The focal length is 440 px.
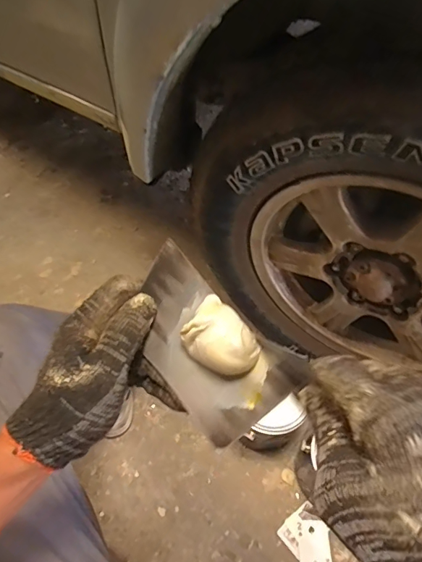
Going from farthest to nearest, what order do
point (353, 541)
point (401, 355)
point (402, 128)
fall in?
1. point (401, 355)
2. point (402, 128)
3. point (353, 541)

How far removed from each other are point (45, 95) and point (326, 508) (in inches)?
34.81

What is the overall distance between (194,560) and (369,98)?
2.489 ft

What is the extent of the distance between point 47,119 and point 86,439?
4.001ft

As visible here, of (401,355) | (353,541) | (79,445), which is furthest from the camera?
(401,355)

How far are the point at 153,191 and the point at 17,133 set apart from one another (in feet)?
1.533

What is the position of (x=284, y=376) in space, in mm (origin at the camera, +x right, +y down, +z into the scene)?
(48, 62, 286)

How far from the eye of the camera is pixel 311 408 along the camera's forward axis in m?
0.263

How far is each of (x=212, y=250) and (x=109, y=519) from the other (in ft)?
1.716

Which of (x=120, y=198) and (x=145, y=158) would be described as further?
(x=120, y=198)

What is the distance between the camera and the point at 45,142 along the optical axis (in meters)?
1.250

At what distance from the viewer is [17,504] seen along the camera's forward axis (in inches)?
11.40

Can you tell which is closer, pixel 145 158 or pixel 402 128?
pixel 402 128

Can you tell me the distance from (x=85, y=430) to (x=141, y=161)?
21.12 inches

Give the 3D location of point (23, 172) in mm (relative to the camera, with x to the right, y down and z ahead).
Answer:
(-528, -304, 1204)

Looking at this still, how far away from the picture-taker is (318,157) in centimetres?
53.4

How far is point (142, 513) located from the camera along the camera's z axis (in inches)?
30.99

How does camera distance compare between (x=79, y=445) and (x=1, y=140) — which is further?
(x=1, y=140)

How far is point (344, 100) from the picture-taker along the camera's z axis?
474 millimetres

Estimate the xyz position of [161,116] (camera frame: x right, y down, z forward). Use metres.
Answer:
(-0.075, -0.250, 0.660)

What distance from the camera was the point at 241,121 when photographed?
57.2cm

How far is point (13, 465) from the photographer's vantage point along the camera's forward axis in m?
0.273

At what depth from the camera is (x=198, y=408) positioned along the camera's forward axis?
0.292 meters
